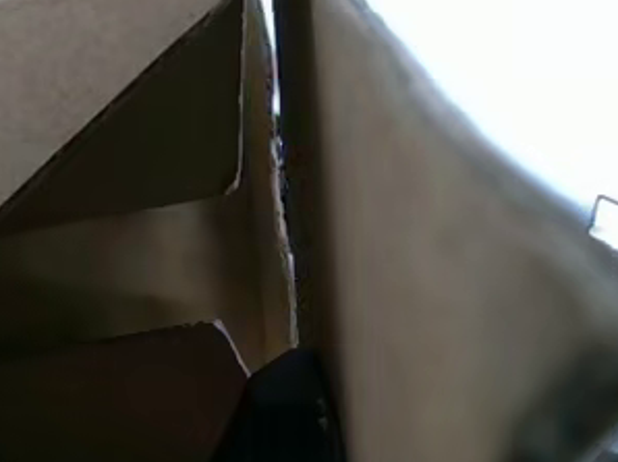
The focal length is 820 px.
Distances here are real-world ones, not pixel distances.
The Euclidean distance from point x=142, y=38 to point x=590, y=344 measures 35 mm.
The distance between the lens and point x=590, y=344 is 43 mm.
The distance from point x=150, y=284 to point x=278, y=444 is 93 mm.
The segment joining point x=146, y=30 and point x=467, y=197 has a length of 25 mm.
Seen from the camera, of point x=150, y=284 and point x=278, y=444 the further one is point x=150, y=284.
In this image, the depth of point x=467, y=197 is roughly 56 mm.
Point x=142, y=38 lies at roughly 57 mm from the camera.
